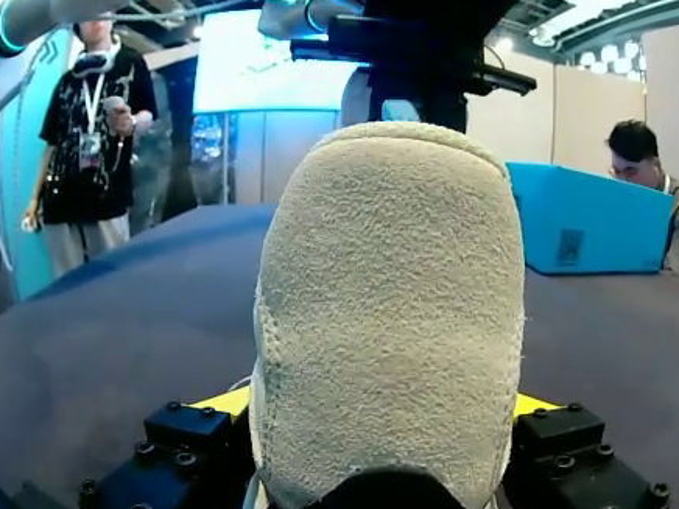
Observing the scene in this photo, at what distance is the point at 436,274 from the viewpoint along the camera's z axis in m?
0.068

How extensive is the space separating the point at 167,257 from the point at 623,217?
25.57 inches

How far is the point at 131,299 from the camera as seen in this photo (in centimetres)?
27.7

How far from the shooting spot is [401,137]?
0.077 metres

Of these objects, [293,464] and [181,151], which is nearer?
[293,464]

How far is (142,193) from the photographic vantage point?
6.827ft

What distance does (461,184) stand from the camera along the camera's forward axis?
0.234 feet

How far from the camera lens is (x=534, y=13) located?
3275mm

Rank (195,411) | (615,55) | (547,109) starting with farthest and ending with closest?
(615,55) → (547,109) → (195,411)

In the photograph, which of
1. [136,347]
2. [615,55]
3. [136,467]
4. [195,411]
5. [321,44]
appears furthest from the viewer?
[615,55]

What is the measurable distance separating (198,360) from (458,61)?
23.3 centimetres

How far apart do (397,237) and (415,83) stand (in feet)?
0.387

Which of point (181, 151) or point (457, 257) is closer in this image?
point (457, 257)

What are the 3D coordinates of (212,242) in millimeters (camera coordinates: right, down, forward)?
(-202, -21, 493)

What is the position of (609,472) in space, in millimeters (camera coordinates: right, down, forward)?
(60, 50, 43)

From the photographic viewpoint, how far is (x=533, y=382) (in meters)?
0.167

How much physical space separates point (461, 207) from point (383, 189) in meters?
0.018

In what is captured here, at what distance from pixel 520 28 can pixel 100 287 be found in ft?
18.259

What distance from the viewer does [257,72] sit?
1599 millimetres

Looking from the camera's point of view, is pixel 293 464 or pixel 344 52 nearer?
pixel 293 464

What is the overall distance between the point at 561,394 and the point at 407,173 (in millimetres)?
174

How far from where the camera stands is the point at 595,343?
19.9 cm

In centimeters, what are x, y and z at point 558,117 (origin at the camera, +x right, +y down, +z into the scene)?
(163.1, -108.1, 193.7)
